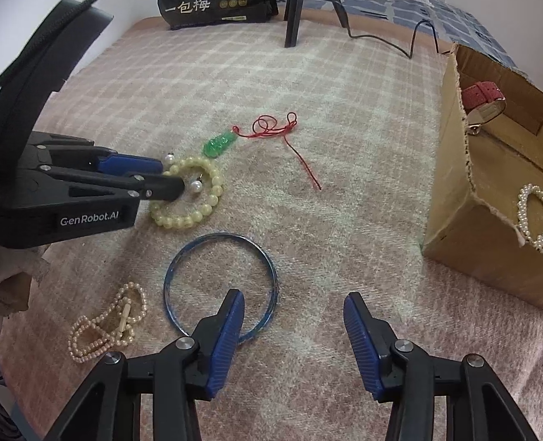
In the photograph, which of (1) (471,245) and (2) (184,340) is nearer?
(2) (184,340)

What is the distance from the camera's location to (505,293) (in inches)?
4.44

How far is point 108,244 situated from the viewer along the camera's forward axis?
0.539 feet

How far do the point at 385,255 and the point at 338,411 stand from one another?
0.094 meters

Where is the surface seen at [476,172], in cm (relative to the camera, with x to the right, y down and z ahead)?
(16.9, -4.2, 15.8)

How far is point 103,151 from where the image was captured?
151 millimetres

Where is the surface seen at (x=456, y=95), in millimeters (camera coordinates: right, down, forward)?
(126, -89, 125)

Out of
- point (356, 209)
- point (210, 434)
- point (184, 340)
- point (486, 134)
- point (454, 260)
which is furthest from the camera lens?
point (486, 134)

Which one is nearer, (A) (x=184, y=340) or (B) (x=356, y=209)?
(A) (x=184, y=340)

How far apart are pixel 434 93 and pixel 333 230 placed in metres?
0.223

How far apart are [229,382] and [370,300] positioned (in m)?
0.090

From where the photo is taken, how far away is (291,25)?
27.9 centimetres

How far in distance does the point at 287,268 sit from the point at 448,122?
16.0 cm

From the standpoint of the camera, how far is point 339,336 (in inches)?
4.82

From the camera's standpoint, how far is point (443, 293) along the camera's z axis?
12.4 centimetres

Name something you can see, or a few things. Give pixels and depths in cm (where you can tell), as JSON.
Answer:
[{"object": "cardboard box", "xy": [453, 189], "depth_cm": 10.4}, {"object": "blue bangle", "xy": [223, 285]}, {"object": "pearl bracelet", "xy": [537, 214]}]

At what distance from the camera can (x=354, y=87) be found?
224 mm

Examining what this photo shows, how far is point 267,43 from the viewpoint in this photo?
0.971 feet
